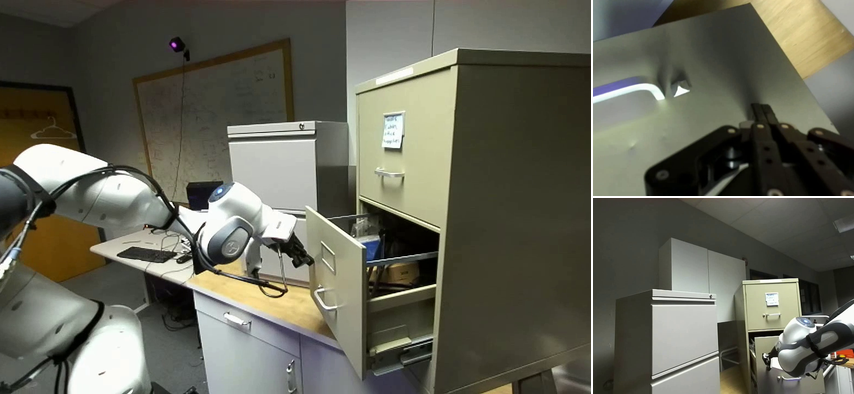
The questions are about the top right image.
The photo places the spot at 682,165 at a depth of 3.6 inches.
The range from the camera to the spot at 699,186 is 3.5 inches.
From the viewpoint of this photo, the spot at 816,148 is 3.9 inches away.
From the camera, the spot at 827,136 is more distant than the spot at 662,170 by 1.2 inches.
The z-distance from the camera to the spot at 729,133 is 4.6 inches.
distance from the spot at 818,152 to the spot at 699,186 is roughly 2.2 inches
